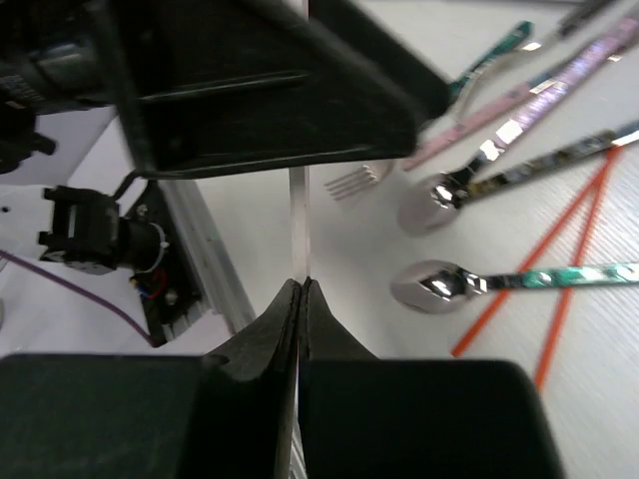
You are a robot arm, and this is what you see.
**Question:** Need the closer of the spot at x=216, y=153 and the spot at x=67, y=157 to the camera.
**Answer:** spot at x=216, y=153

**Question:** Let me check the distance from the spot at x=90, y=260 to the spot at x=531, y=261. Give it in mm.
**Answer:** 419

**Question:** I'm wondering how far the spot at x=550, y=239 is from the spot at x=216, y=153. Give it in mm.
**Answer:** 253

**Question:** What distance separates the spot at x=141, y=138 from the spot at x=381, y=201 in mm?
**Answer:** 269

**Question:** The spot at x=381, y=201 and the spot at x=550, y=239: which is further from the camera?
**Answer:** spot at x=381, y=201

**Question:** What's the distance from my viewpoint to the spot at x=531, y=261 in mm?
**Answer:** 283

